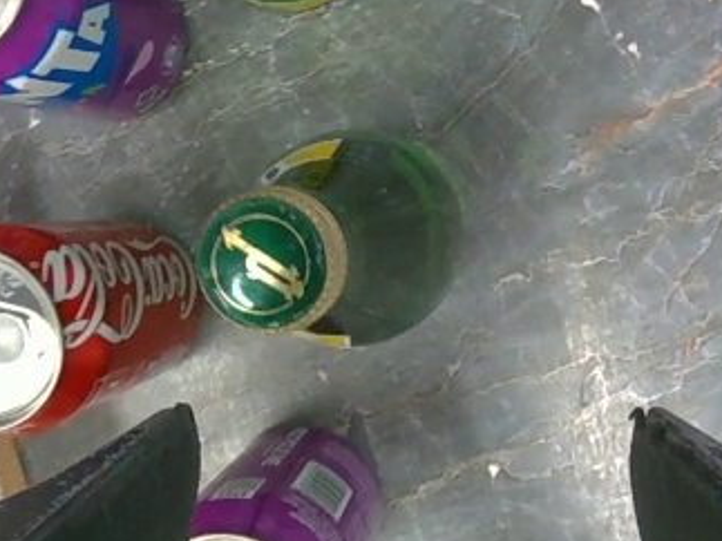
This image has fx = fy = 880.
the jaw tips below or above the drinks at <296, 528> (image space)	above
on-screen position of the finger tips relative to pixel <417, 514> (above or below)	above
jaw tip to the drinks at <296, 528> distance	121mm
